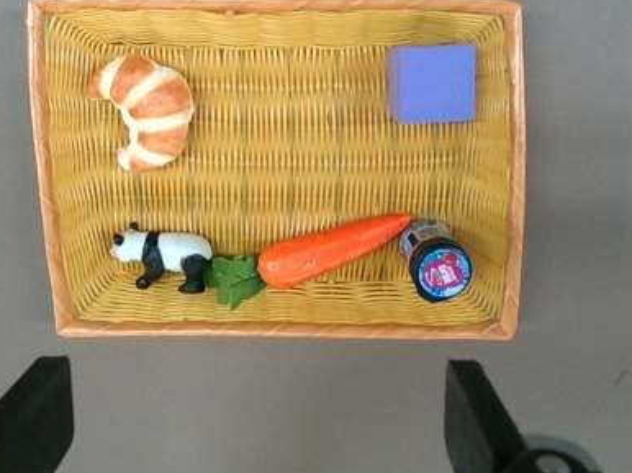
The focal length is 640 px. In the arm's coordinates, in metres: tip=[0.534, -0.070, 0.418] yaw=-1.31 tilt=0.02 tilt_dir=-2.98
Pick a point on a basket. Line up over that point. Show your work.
Basket: pixel (295, 151)
Where the gripper would land: (288, 174)
Offset right in the picture ≈ 0.007 m
Offset up in the picture ≈ 0.022 m
Picture right, in the arm's axes = (cos(yaw), sin(yaw)) = (cos(-1.31), sin(-1.31)) = (0.258, -0.966)
Picture up, in the arm's axes = (-sin(yaw), cos(yaw)) = (0.966, 0.258)
Move = offset right × picture right + offset up × picture up = 0.007 × (0.258, -0.966) + 0.022 × (0.966, 0.258) = (0.023, -0.001) m
New position = tip + move = (0.534, -0.070) + (0.023, -0.001) = (0.557, -0.071) m
Distance to move = √(0.023² + (-0.001)²) = 0.023 m
Lined up before the move (within 0.02 m)? 0.023 ≥ 0.02, so no
